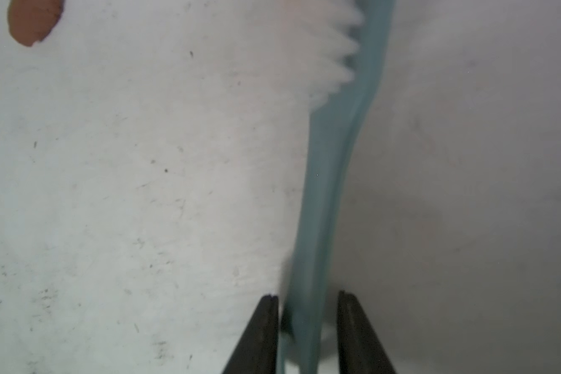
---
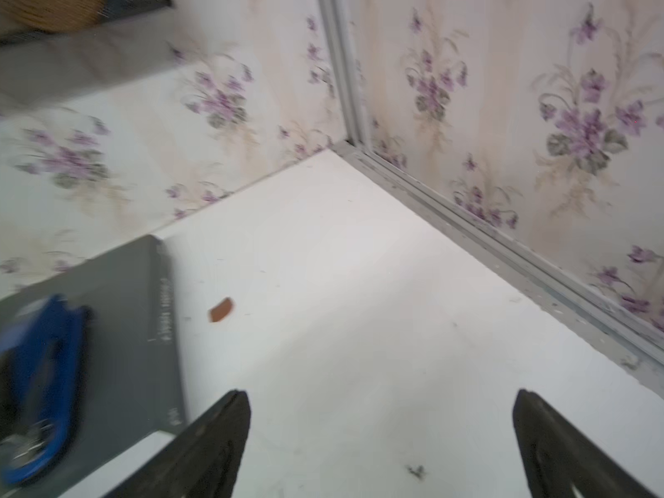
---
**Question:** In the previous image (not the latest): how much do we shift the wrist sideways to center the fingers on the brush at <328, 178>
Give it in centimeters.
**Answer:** right 0.8

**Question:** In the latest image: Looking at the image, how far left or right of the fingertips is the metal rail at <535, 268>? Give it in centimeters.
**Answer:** right 19.1

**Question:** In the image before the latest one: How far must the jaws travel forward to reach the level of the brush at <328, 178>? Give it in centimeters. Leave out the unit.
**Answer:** 1.4

